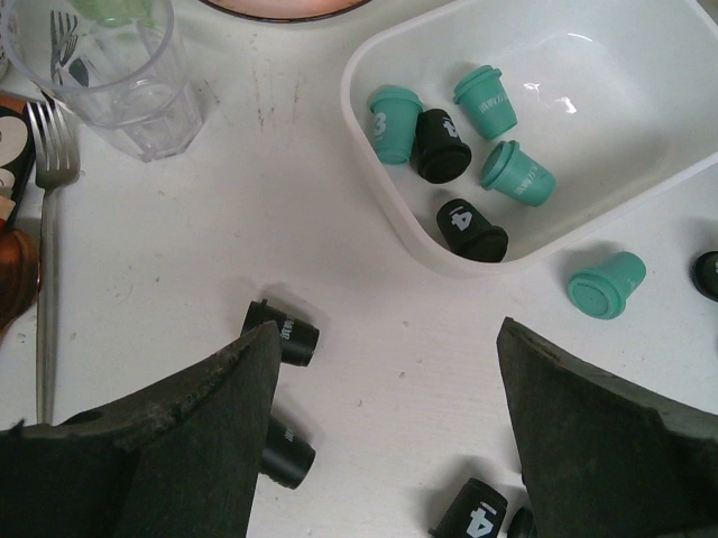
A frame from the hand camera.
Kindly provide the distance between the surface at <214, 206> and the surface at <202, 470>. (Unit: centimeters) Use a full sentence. The surface at <214, 206> and the surface at <202, 470> sit about 23.6 cm from each other.
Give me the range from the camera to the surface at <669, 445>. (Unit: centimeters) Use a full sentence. Relative to the camera, the surface at <669, 445> sits at a depth of 6.3 cm.
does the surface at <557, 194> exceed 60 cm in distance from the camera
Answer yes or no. no
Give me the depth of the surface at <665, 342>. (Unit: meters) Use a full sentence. The range from the camera to the surface at <665, 342> is 0.291 m.
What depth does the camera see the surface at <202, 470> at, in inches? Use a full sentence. The z-distance from the camera to the surface at <202, 470> is 3.3 in.
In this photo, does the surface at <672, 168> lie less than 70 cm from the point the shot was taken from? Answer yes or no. yes
